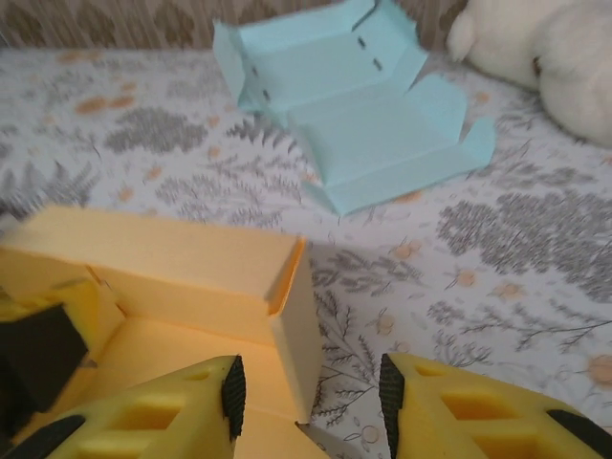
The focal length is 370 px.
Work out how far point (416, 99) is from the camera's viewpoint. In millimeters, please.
407
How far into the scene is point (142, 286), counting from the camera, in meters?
0.226
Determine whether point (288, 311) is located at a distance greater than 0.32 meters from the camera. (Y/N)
N
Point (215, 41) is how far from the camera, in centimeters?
42.4
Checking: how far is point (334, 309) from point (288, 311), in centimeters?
11.5
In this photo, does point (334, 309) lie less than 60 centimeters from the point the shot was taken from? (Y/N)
Y
